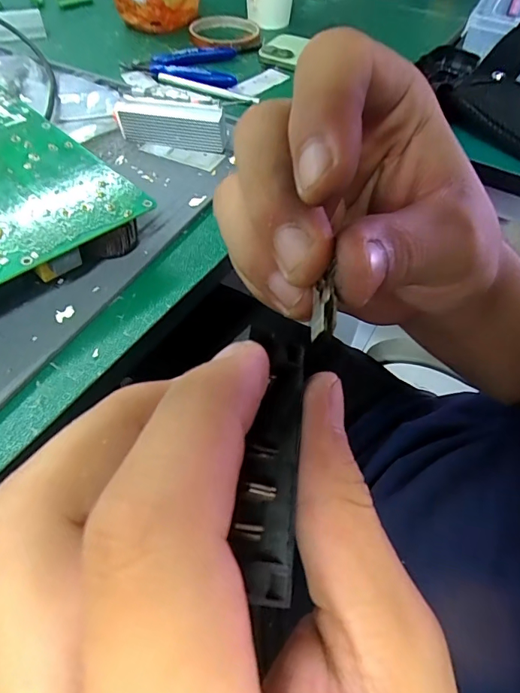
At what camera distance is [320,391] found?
10.0cm

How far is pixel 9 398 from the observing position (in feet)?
0.756

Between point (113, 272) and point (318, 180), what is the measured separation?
222 mm

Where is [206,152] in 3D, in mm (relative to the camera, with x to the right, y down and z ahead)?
(-45, -164, 378)

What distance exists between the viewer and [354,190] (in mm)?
153

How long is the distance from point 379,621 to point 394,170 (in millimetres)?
123

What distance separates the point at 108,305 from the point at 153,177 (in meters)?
0.137

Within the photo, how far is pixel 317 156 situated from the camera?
0.097m

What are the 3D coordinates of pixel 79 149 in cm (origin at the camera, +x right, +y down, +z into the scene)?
(-12.7, -13.9, 31.4)

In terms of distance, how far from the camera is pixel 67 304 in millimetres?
268

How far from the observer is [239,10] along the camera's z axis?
69.0 centimetres

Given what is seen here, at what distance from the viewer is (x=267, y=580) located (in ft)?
0.266

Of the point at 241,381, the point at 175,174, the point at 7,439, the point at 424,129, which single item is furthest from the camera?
the point at 175,174

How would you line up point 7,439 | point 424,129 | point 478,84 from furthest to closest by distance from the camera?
point 478,84
point 7,439
point 424,129

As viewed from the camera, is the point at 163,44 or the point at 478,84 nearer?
the point at 478,84

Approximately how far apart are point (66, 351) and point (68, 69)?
0.373m

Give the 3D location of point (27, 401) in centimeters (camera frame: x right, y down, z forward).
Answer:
(-12.0, 2.9, 23.1)

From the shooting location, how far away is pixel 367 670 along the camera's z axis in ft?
0.258

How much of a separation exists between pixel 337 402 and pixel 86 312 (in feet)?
0.684

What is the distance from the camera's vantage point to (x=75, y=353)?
251 mm

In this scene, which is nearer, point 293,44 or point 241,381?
point 241,381

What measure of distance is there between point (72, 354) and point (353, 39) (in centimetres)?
20.7

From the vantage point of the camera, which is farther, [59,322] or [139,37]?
[139,37]
